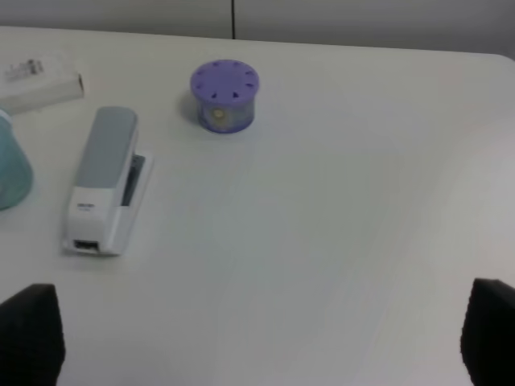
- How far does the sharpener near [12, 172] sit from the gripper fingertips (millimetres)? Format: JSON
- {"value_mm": 416}
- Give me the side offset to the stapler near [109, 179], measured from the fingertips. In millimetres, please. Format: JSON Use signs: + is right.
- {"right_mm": -119}
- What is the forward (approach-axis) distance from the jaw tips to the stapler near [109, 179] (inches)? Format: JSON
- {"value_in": 11}
